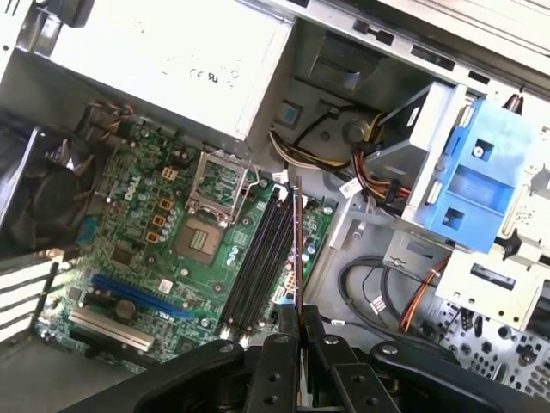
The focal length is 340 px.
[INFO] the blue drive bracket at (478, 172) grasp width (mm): 46
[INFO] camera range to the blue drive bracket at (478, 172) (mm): 197
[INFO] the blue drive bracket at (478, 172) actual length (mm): 81
